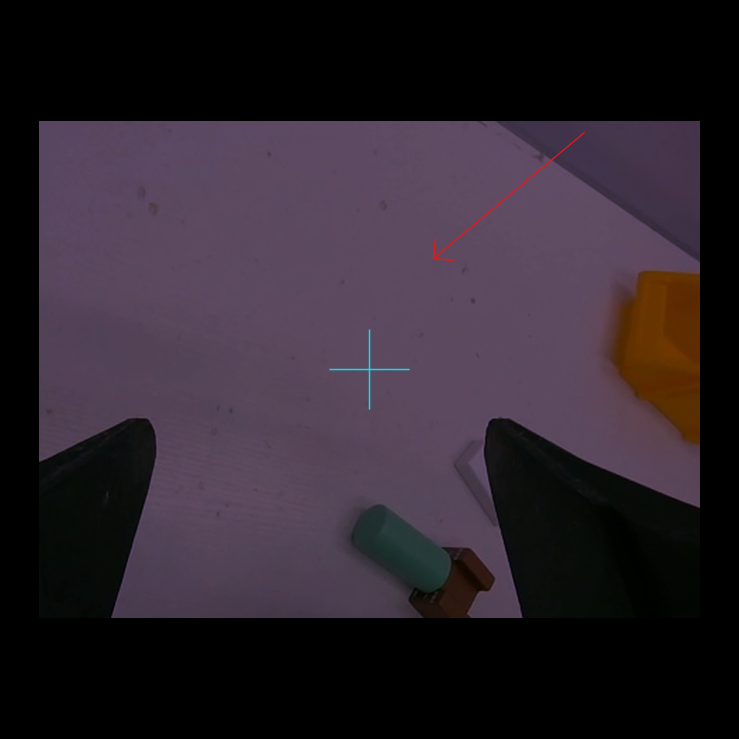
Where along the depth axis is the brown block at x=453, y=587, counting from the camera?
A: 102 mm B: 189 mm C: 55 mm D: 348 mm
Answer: D
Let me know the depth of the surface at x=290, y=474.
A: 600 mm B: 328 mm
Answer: B
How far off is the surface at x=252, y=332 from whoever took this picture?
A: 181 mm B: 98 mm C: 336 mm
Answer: C
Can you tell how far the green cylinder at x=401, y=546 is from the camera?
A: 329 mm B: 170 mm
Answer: A
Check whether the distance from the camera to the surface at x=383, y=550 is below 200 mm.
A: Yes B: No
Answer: B
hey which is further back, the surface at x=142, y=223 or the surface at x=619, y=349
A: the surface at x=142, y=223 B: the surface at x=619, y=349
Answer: B
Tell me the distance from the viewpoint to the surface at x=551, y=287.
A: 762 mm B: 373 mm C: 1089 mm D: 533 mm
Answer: D
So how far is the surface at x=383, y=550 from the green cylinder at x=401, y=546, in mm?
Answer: 11 mm
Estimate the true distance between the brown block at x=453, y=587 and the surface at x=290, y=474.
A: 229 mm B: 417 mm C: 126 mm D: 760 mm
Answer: C
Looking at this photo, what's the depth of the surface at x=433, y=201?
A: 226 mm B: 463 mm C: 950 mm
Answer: B
